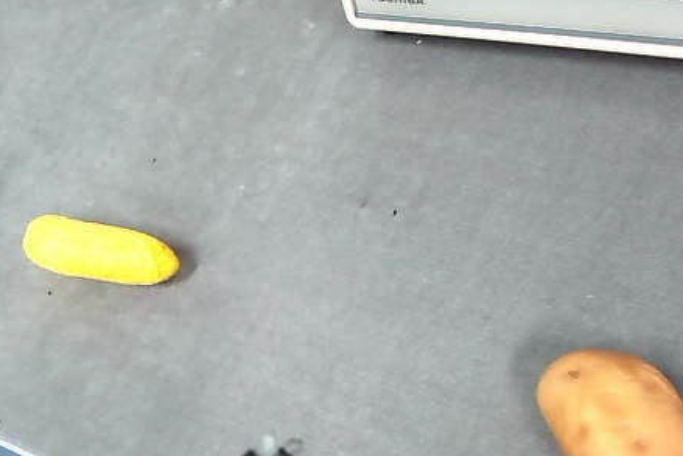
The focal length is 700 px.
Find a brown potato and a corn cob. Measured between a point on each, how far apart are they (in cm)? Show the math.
Brown potato: at (623, 431), depth ~ 33.6 cm
Corn cob: at (100, 252), depth ~ 51.1 cm
Offset across the image ~ 31.0 cm
Depth offset = 51.1 - 33.6 = 17.5 cm
Straight-line distance = sqrt(offset across the image**2 + depth offset**2) = sqrt(31.0**2 + 17.5**2) = 35.6 cm
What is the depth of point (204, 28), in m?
0.632
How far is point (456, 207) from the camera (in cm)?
47.8
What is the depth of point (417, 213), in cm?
48.6
